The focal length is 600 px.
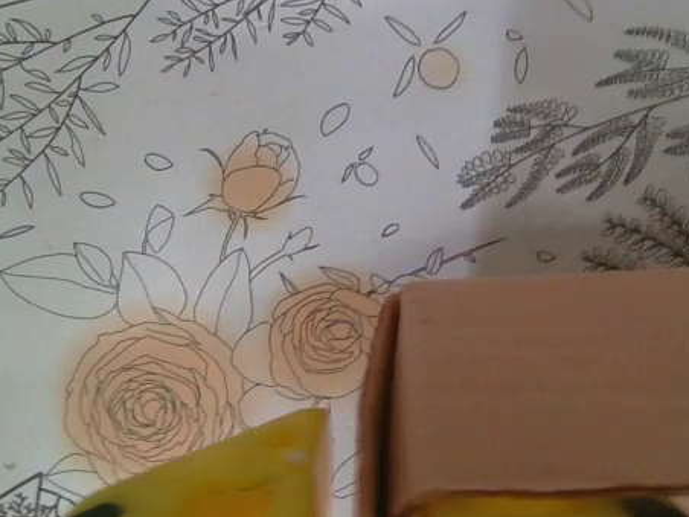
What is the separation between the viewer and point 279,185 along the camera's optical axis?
13.1cm

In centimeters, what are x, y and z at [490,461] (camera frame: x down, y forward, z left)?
(2.5, 7.3, -1.8)

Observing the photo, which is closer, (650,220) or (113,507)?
(113,507)

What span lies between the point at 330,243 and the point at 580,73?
68mm

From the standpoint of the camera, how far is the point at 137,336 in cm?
13.4

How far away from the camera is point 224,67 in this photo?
12.8 cm

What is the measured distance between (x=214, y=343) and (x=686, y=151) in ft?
0.382

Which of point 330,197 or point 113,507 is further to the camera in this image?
point 330,197

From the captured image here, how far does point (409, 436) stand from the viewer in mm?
78

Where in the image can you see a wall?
(613, 386)

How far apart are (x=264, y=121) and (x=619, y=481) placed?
9.6 cm

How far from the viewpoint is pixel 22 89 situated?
0.127 metres

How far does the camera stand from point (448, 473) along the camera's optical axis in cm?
7.1

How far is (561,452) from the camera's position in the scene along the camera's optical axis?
73 millimetres

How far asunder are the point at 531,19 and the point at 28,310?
129 mm

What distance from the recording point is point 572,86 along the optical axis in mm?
131

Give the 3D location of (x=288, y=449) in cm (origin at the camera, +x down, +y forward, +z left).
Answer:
(2.5, 7.9, 0.7)

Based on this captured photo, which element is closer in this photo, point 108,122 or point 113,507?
point 113,507
